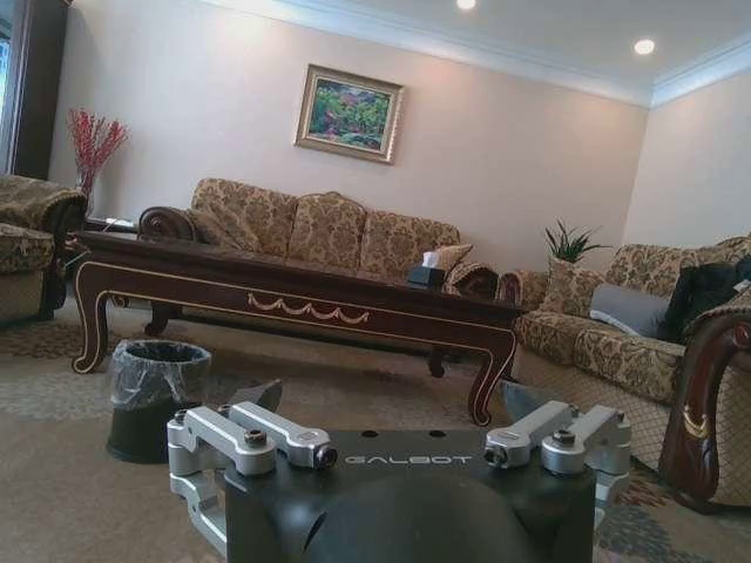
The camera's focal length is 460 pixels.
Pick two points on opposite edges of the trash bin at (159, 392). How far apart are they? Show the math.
True size ≈ 33.5 cm
Edge pixels: (158, 463), (160, 341)
Apparent size = √((160 − 158)² + (463 − 341)²) = 122 px
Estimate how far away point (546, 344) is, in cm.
225.0
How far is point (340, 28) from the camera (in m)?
3.639
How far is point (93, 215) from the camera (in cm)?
348.3
